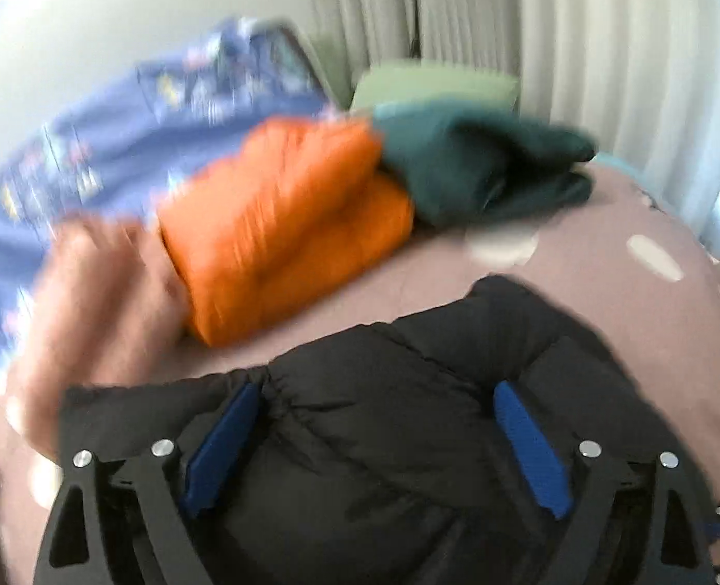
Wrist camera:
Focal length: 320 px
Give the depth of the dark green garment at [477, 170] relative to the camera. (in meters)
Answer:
0.229 m or so.
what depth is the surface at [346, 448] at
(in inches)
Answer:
Close to 3.7 in.
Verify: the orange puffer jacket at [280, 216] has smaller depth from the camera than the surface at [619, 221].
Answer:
Yes
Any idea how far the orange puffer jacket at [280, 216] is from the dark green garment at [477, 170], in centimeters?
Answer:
15.6 cm or so.
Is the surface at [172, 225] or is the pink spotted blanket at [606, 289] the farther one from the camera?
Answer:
The surface at [172, 225], I'd say.
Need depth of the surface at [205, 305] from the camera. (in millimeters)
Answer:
Roughly 208 mm from the viewpoint.
